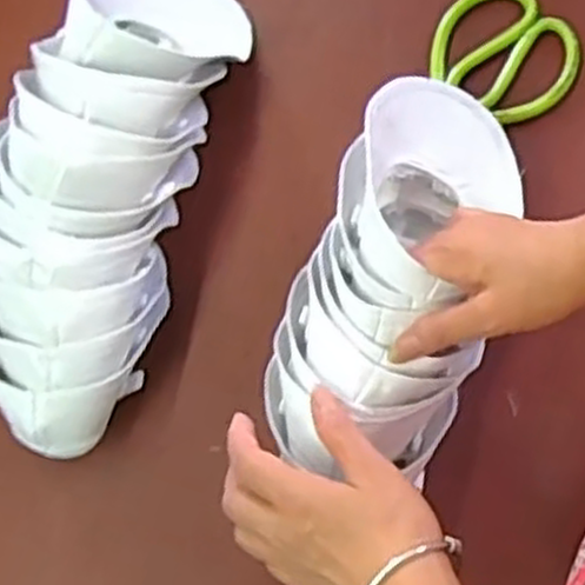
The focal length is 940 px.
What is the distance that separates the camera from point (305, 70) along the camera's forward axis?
691 millimetres

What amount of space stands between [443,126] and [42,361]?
0.954 feet

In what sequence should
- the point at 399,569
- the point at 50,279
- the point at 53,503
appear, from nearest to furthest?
the point at 399,569, the point at 50,279, the point at 53,503

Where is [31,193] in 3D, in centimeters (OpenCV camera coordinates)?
(-15.4, -5.9, 57.8)

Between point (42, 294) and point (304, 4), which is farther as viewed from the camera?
point (304, 4)

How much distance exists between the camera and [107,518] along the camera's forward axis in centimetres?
63.9

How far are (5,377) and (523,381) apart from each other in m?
0.332

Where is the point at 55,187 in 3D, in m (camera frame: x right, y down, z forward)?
(-0.139, -0.062, 0.572)

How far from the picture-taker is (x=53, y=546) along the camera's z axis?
634 mm

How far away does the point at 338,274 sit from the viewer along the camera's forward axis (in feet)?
1.875

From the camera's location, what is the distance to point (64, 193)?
0.572 metres

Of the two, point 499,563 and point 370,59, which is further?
point 370,59

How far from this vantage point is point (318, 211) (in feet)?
2.306

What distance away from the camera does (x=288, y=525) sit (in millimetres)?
505

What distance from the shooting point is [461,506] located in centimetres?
62.9

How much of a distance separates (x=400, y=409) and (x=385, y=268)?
3.30 inches

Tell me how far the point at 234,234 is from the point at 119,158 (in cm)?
12.8

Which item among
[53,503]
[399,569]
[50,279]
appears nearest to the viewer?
[399,569]

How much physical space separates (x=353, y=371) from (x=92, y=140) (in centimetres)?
20.7

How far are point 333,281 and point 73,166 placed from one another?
168 millimetres

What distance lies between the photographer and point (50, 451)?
0.603m

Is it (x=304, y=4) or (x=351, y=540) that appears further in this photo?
(x=304, y=4)

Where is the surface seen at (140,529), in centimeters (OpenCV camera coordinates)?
(-10.1, 15.9, 63.9)
